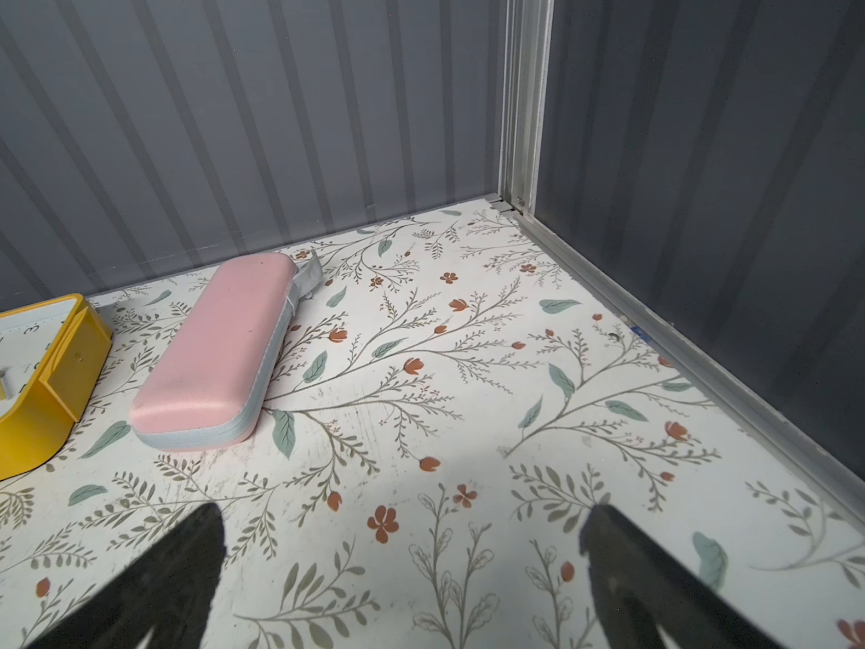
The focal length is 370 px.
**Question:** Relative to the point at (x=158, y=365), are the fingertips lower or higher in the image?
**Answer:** Lower

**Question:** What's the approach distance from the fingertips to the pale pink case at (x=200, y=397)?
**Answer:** About 11.6 centimetres

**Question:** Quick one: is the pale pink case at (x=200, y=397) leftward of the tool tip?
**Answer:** Yes

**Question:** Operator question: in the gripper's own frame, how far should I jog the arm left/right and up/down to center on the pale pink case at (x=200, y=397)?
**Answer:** 12.8 centimetres to the left, 5.4 centimetres down

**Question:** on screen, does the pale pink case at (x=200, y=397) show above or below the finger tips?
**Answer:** Above

